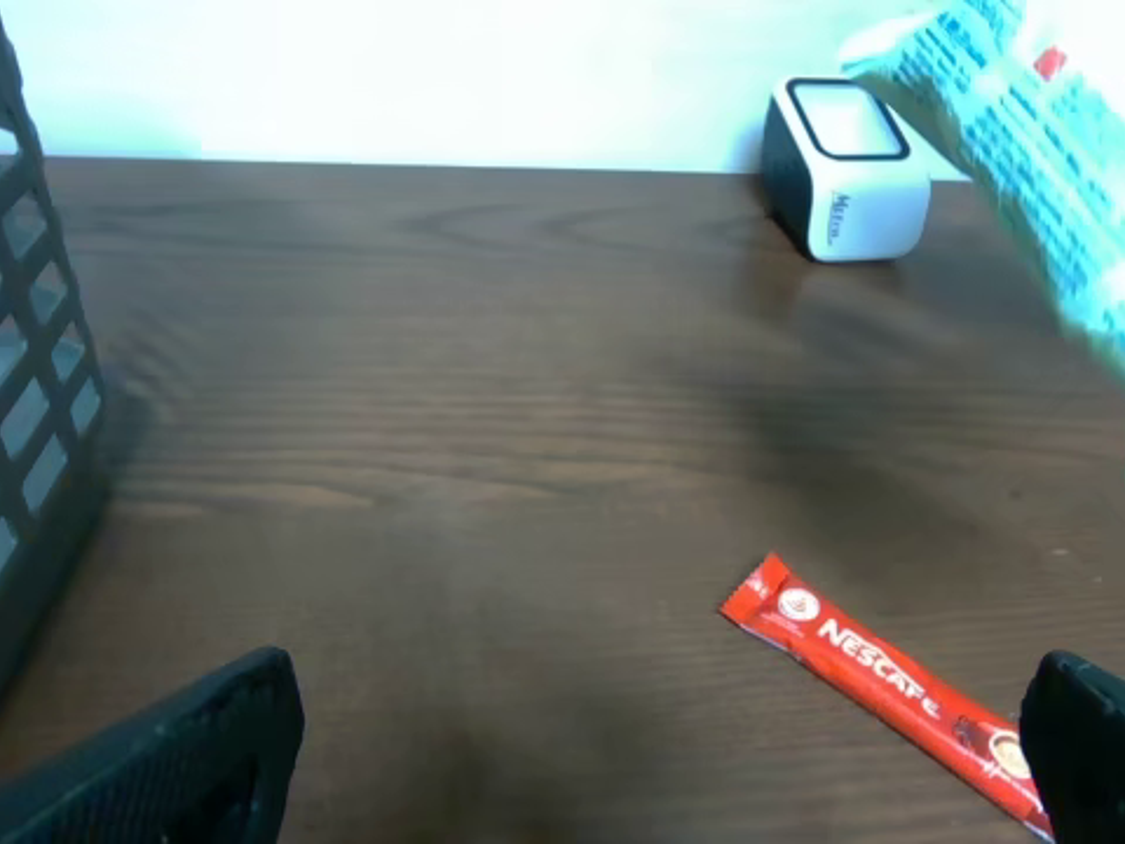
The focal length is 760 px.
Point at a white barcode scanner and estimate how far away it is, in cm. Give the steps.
Pixel: (847, 179)
Endpoints: (762, 169), (926, 169)
Apparent size = 926 - 762 = 164 px
Real size ≈ 11.4 cm
Distance = focal length * real size / apparent size = 760 * 11.4 / 164 = 52.8 cm
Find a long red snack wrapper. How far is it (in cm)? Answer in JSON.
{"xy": [966, 737], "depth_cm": 24.9}
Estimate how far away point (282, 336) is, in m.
0.392
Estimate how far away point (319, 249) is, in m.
0.462
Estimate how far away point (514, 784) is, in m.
0.232
